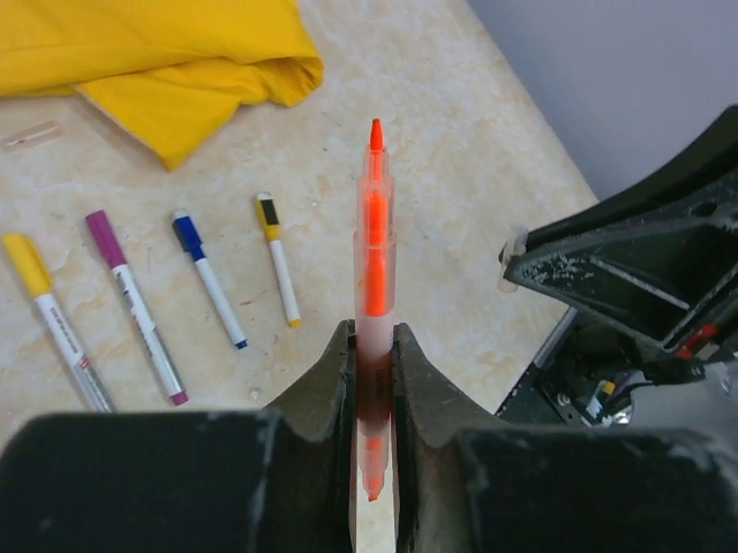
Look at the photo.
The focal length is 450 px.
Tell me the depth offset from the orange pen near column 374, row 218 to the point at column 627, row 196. 112 millimetres
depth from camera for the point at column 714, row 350 197 millimetres
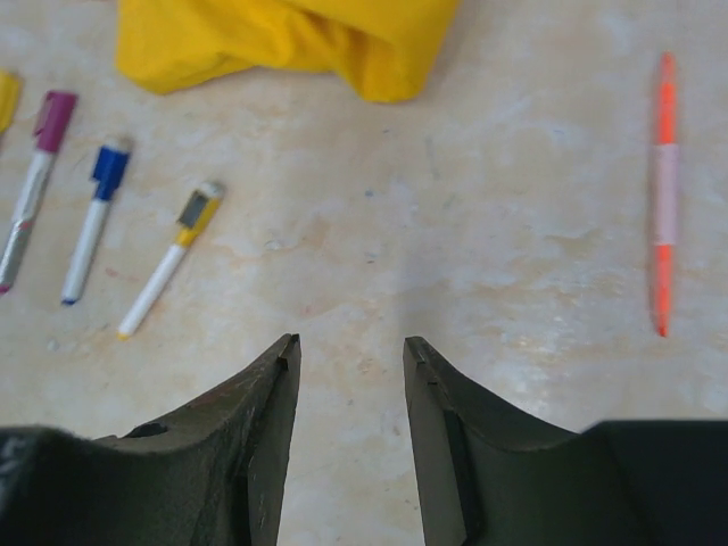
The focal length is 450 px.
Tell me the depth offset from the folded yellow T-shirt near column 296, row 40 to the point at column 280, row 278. 41 millimetres
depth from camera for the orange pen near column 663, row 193 217 millimetres
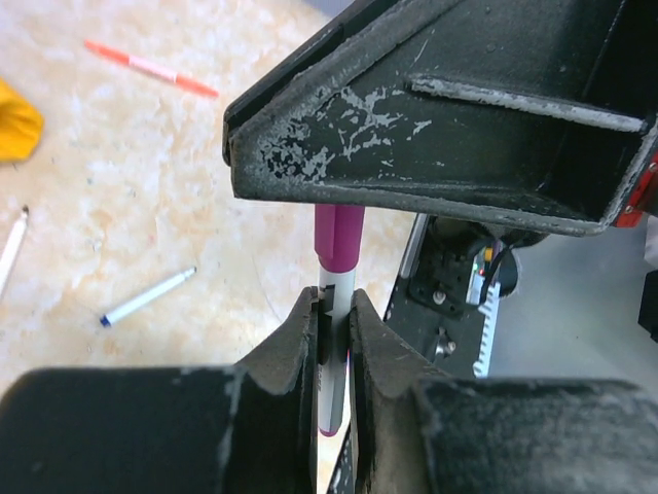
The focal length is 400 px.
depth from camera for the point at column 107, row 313 318 millimetres
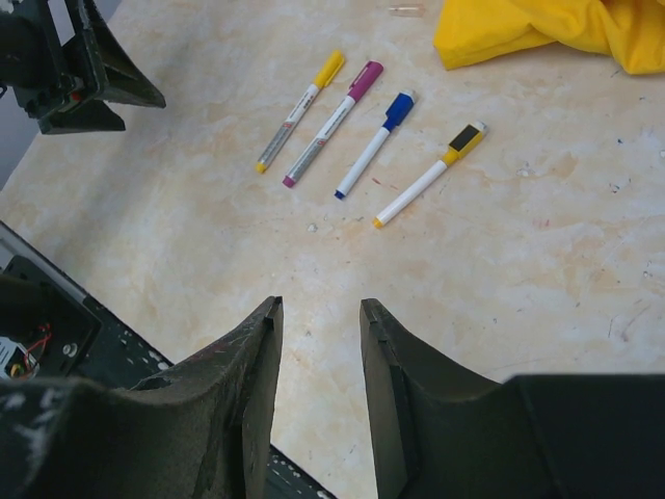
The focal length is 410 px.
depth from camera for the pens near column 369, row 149 344 millimetres
